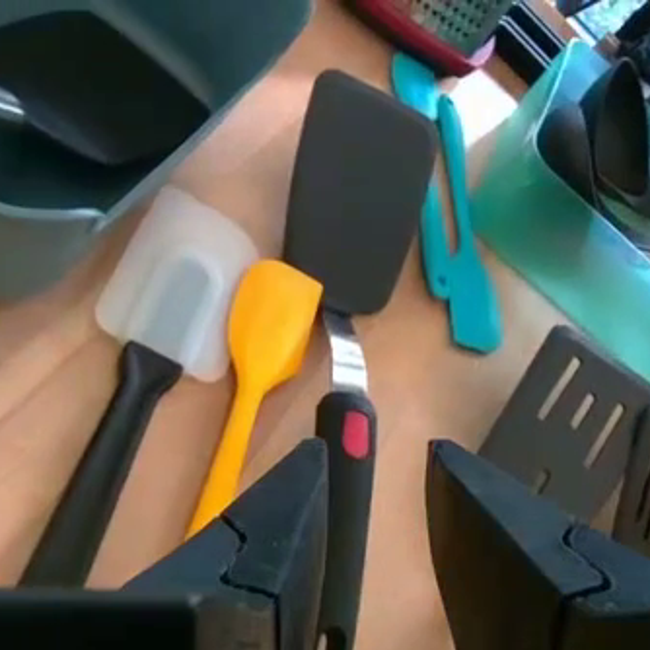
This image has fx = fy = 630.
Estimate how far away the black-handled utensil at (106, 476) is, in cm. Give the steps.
Physical span ≈ 1.7 cm
Edges: (78, 463), (124, 484)
Span in pixels = √((124 - 78)² + (484 - 463)²) = 51 px
Depth = focal length × physical span / span in pixels = 630 × 1.7 / 51 = 21.0 cm
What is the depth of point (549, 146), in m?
0.39
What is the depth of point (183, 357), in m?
0.26
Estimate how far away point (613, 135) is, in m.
0.46
